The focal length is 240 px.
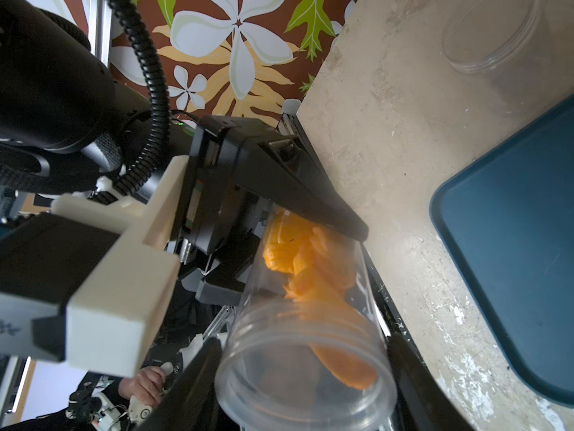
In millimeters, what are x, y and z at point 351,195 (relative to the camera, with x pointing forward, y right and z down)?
(443, 120, -34)

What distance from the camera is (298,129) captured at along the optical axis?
623mm

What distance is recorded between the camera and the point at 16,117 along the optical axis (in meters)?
0.11

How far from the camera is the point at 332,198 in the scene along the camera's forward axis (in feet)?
0.48

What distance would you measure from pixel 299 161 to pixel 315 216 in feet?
0.16

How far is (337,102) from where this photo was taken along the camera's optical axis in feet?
1.65

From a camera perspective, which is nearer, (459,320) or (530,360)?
(530,360)

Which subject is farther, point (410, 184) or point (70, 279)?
point (410, 184)

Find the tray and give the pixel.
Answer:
(532, 279)

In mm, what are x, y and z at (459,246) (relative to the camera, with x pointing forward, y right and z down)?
(283, 210, 35)

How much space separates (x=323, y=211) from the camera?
0.423 ft

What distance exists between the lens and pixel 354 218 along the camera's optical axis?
0.463ft

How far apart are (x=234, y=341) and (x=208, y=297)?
9.2 centimetres

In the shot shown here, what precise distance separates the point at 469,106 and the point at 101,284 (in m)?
0.39

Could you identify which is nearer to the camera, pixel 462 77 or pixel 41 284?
pixel 41 284

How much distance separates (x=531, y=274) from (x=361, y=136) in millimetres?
301

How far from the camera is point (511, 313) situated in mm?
237

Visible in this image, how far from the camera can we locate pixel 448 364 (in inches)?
11.13
